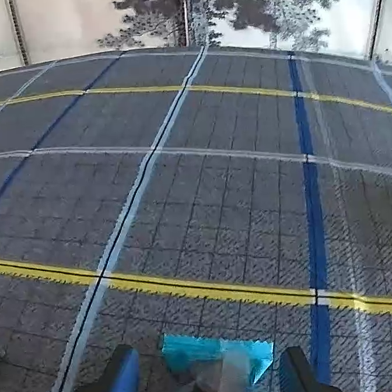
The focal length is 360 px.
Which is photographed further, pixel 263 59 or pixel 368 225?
pixel 263 59

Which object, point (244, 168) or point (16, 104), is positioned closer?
point (244, 168)

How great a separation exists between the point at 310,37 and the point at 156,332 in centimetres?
89.1

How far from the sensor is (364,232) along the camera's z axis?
0.182 m

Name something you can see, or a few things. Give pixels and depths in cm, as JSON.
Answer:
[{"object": "checked tablecloth", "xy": [243, 217], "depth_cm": 19.5}]

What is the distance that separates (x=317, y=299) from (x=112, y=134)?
0.196 metres

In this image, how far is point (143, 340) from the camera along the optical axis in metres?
0.141

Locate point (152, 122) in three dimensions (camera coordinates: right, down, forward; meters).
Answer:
(-0.034, -0.059, 0.281)

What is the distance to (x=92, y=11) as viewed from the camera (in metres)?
0.823

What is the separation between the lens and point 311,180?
0.216 m

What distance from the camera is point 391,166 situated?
0.229 metres

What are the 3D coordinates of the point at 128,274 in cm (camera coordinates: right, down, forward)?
(-3.3, 3.7, 16.9)

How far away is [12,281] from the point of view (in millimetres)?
169

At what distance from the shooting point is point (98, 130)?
279 millimetres

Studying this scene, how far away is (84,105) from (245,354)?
10.76 inches

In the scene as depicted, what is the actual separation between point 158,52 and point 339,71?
0.215 metres

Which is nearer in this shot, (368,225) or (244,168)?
(368,225)

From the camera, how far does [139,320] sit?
0.489ft
